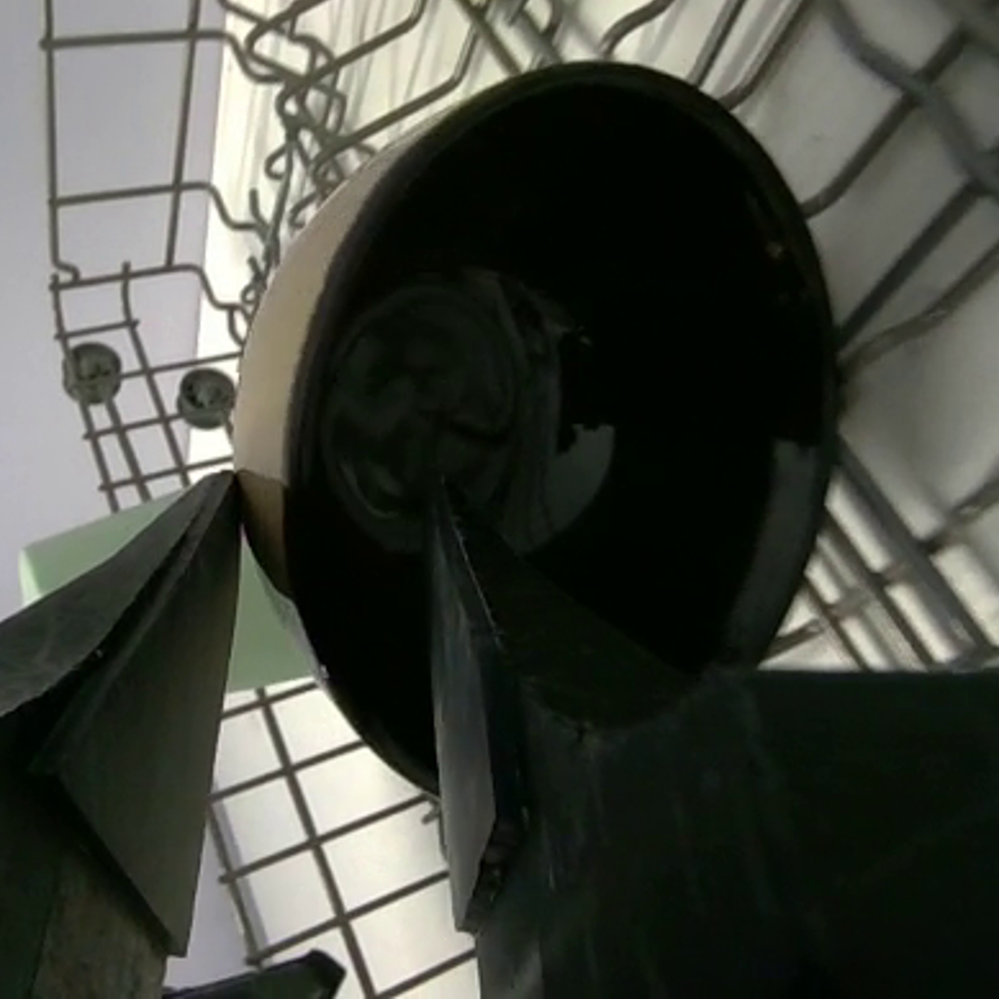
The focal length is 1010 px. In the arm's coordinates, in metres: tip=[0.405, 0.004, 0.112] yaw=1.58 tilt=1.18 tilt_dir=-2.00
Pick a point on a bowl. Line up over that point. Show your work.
Bowl: pixel (561, 312)
Spot straight below the gripper: (770, 392)
Offset right in the image ≈ -0.033 m
Offset up in the image ≈ 0.007 m
Image right, in the arm's axes = (cos(yaw), sin(yaw)) = (cos(1.58), sin(1.58)) = (-0.009, 1.000)
Image up, in the arm's axes = (-sin(yaw), cos(yaw)) = (-1.000, -0.009)
Move = offset right * image right + offset up * image up = -0.033 * (-0.009, 1.000) + 0.007 * (-1.000, -0.009) = (-0.007, -0.033) m
Target = tip + move = (0.405, 0.004) + (-0.007, -0.033) = (0.398, -0.029) m
Length of the move = sqrt((-0.007)^2 + (-0.033)^2) = 0.034 m
Lined up before moving (within 0.02 m)? 0.034 >= 0.02, so no
